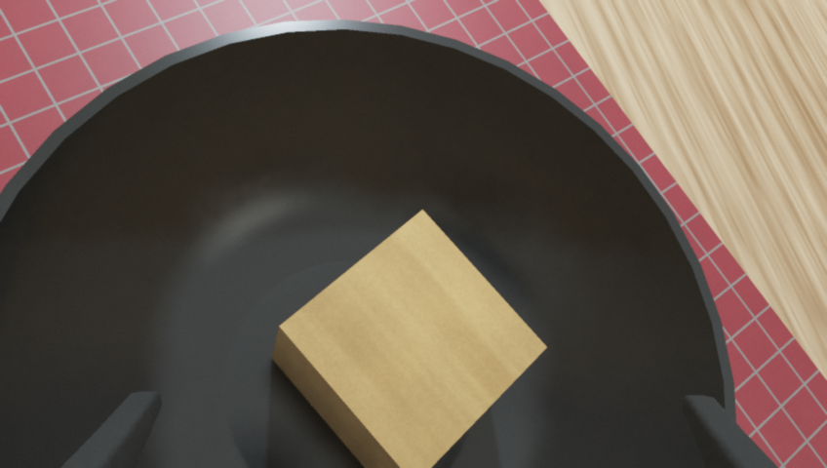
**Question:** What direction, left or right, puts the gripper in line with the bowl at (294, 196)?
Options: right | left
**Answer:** left

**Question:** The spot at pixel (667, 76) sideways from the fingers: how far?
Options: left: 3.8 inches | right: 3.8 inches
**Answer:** right: 3.8 inches

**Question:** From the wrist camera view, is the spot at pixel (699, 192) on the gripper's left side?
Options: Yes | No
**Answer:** No

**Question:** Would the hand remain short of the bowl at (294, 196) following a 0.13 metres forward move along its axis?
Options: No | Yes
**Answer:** No

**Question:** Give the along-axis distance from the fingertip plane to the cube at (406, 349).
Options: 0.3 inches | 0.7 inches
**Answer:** 0.7 inches

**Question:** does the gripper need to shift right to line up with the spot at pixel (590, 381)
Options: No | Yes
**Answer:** Yes

